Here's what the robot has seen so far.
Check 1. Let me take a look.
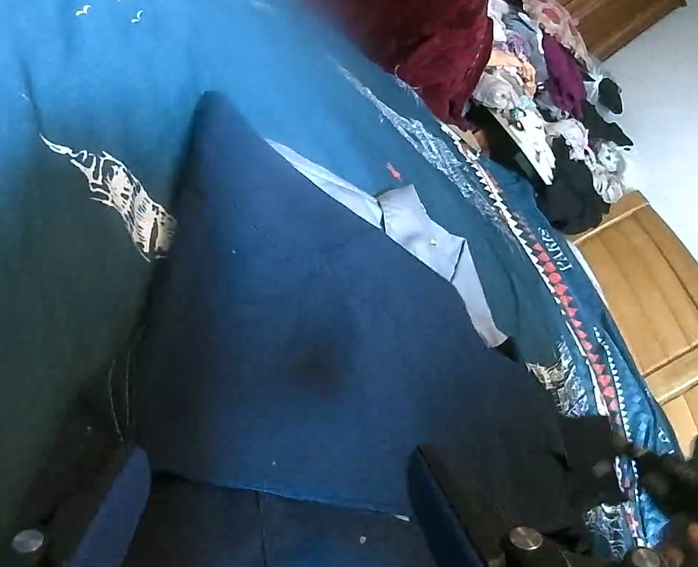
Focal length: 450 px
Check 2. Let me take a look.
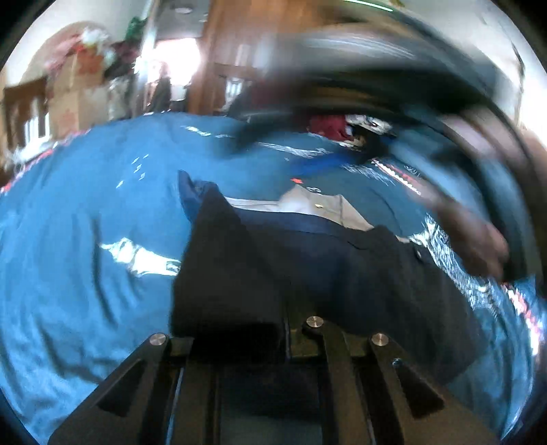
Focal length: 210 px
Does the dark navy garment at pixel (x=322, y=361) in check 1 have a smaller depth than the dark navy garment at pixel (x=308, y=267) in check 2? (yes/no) Yes
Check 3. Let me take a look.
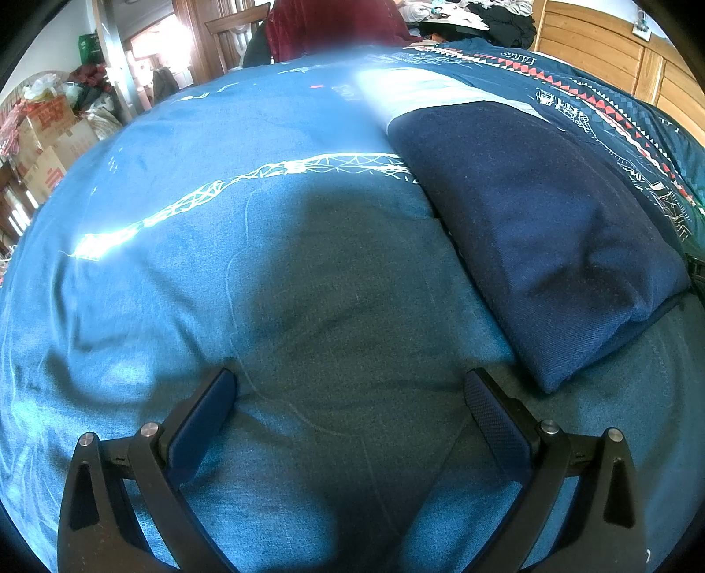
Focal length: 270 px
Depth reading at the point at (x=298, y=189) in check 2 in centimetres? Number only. 42.7
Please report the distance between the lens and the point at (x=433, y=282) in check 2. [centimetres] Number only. 26.3
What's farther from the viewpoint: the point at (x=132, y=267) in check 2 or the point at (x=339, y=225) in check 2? point at (x=339, y=225) in check 2
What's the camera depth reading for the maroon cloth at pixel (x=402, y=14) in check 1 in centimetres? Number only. 126.6
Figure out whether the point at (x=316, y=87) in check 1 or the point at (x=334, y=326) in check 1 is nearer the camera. point at (x=334, y=326) in check 1
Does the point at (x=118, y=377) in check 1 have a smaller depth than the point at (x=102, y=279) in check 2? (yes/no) Yes
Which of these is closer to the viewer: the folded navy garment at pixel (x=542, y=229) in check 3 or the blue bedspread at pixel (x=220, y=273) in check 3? folded navy garment
